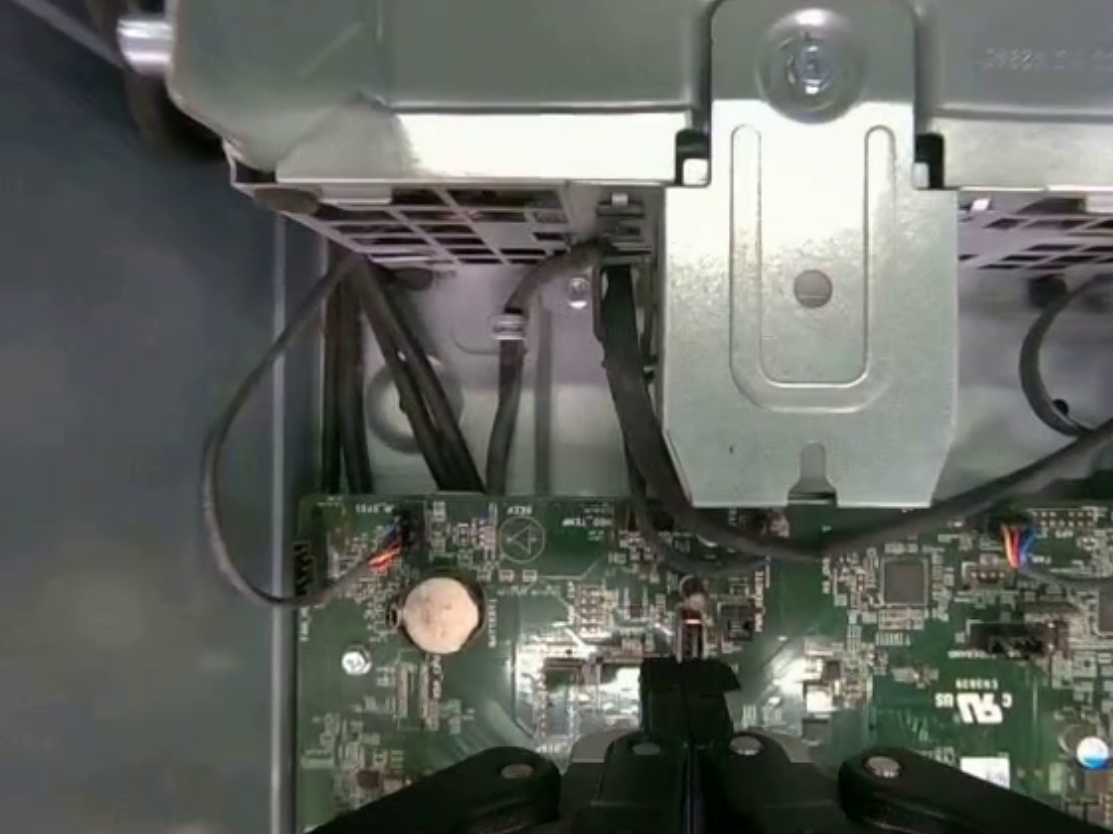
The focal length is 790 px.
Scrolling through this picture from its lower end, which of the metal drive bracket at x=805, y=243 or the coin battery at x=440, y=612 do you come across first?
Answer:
the coin battery
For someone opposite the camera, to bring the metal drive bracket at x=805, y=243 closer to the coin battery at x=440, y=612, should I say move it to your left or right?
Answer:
right
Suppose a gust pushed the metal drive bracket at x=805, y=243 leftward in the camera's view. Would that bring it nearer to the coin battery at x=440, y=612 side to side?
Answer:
yes
